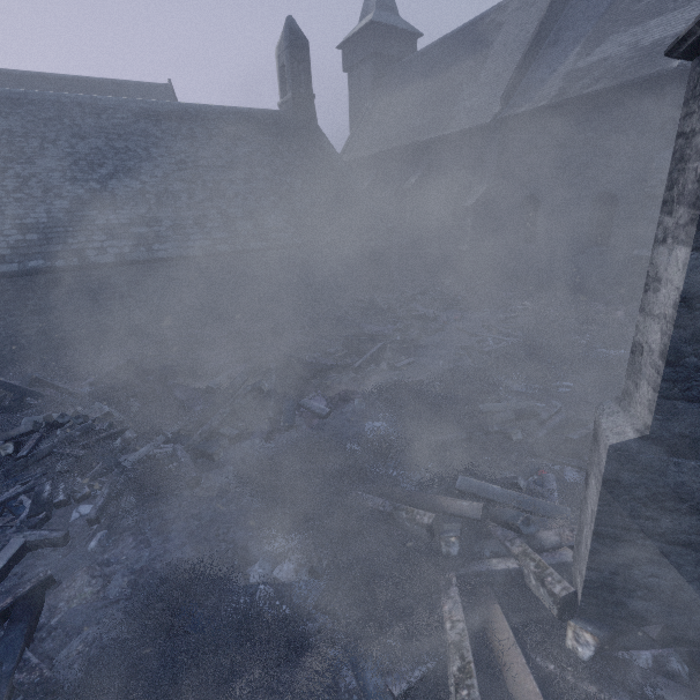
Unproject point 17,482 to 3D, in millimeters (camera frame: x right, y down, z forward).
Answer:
(-5359, 2133, 5912)

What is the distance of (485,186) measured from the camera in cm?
1625

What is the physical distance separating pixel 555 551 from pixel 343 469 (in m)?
2.65

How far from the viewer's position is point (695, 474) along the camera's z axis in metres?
2.52

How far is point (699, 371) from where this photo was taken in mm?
2327

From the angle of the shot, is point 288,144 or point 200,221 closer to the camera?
point 200,221

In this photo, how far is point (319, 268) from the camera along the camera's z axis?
1573cm

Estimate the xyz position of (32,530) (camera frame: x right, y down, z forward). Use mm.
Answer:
(-4198, 2392, 4859)

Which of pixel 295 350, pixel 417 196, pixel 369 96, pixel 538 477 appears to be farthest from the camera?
pixel 369 96

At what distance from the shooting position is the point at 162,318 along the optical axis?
42.8 ft

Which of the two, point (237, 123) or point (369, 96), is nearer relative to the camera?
point (237, 123)

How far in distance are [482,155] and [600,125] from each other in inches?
185

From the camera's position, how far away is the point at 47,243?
11301 millimetres

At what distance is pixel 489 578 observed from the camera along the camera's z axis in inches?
151

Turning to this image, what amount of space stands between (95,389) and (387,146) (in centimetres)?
1974

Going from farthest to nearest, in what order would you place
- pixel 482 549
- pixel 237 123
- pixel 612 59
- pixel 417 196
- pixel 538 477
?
pixel 417 196, pixel 237 123, pixel 612 59, pixel 538 477, pixel 482 549

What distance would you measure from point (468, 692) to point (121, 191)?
53.0ft

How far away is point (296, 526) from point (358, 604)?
1.35 m

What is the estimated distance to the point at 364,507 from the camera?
15.8ft

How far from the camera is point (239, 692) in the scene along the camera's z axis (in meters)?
3.05

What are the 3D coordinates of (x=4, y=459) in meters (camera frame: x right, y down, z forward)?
(-5.77, 1.82, 6.10)

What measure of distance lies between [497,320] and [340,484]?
10.1 metres
